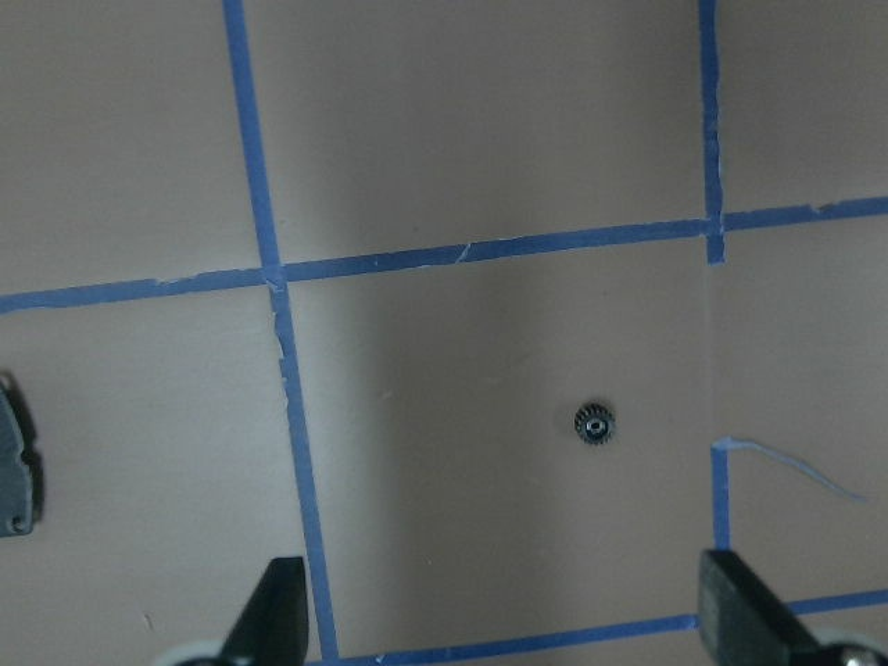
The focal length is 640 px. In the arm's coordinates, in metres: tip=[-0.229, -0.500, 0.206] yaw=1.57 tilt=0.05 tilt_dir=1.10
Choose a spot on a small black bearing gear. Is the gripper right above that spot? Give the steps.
Small black bearing gear: pixel (593, 422)
Spot straight below the gripper: (455, 387)
Offset right in the picture ≈ 0.078 m
Offset up in the picture ≈ -0.022 m
Picture right, in the arm's axes = (cos(yaw), sin(yaw)) = (cos(1.57), sin(1.57)) = (0.001, 1.000)
Picture up, in the arm's axes = (-sin(yaw), cos(yaw)) = (-1.000, 0.001)
Move = offset right * picture right + offset up * picture up = 0.078 * (0.001, 1.000) + (-0.022) * (-1.000, 0.001) = (0.022, 0.078) m
Target = tip + move = (-0.229, -0.500) + (0.022, 0.078) = (-0.207, -0.422) m
Length of the move = sqrt(0.022^2 + 0.078^2) = 0.081 m
Lined up (within 0.02 m)? 0.081 >= 0.02, so no
